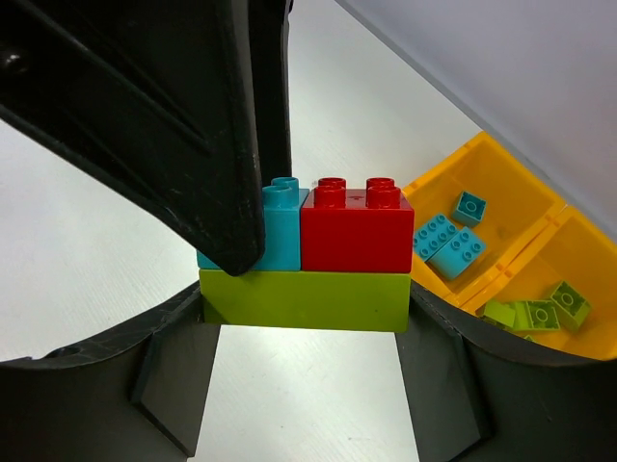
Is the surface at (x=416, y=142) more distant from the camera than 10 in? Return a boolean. True
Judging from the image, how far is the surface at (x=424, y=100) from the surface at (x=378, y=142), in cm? 11.4
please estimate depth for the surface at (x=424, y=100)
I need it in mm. 544
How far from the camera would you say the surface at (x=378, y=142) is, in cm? 49.9
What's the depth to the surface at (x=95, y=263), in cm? 38.6
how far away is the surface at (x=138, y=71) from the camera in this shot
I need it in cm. 8.1
